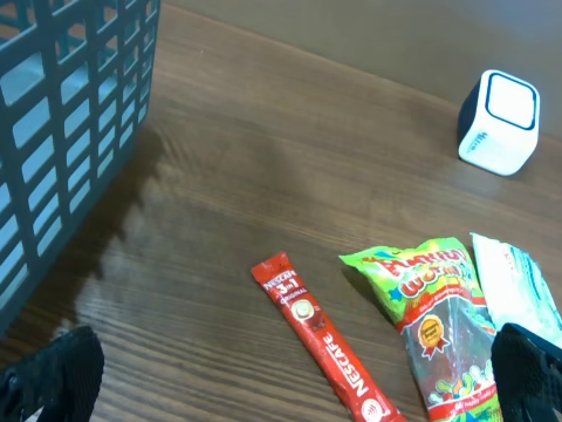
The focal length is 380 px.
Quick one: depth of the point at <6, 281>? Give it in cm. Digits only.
20
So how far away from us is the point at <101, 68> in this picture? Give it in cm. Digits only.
23
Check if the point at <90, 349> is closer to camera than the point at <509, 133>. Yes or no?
yes
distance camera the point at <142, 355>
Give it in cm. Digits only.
26
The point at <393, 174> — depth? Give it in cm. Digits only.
45
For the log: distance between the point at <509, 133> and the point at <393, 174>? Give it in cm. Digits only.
17
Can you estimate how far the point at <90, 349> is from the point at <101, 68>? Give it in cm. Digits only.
20
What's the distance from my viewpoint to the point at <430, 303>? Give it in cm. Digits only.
30
